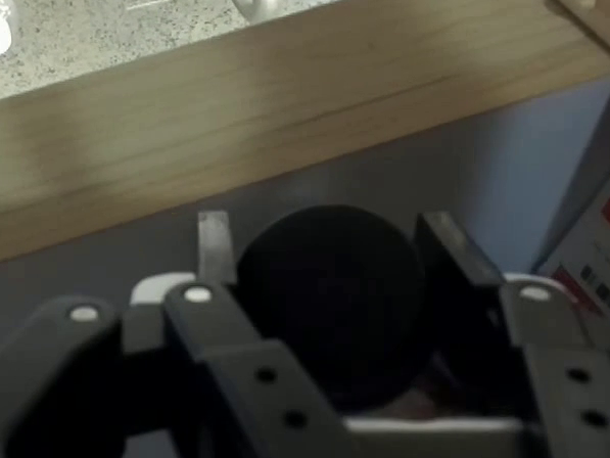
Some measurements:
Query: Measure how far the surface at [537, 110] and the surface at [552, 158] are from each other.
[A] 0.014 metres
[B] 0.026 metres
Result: B
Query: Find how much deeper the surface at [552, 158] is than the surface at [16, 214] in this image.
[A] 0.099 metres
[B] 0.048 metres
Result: B
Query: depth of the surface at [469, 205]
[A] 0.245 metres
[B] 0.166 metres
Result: A
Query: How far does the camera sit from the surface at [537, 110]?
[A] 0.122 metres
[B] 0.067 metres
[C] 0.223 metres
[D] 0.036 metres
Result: C
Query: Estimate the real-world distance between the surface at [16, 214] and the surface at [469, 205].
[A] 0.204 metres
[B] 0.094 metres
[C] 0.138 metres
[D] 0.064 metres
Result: C
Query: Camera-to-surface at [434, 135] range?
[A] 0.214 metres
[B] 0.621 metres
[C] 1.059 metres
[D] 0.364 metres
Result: A
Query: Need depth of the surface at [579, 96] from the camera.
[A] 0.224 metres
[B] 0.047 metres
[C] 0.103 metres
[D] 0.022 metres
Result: A
